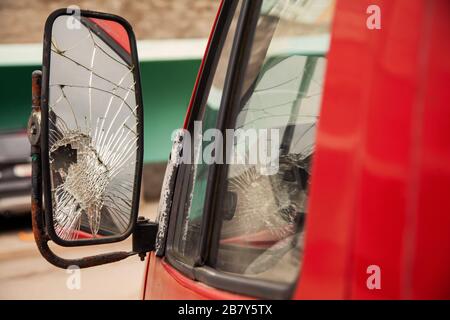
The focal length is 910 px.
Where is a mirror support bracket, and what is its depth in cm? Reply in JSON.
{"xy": [38, 194], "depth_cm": 139.4}
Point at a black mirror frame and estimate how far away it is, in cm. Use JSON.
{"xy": [46, 129], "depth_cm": 137.8}
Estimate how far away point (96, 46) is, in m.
1.563
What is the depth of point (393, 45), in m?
1.140
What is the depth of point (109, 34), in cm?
157.4
